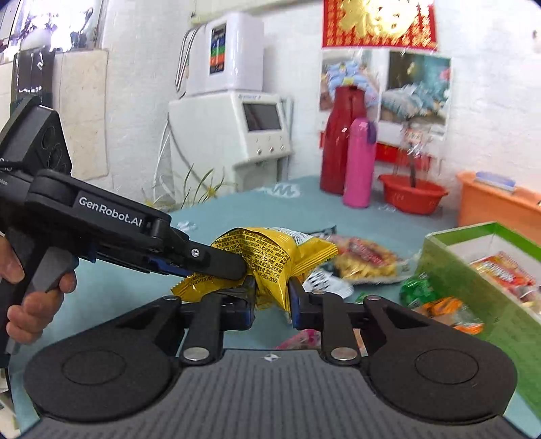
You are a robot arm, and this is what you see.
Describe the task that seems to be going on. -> Picking up packets with a gripper
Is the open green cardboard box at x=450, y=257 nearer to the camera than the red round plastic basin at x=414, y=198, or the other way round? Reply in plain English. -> The open green cardboard box, by the look of it.
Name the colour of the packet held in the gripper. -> The packet is shiny yellow.
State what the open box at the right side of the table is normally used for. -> Holding or storing items
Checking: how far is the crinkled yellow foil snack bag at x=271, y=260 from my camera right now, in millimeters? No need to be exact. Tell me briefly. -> 128mm, roughly.
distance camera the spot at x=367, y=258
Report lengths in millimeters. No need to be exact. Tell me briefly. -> About 288mm from the camera.
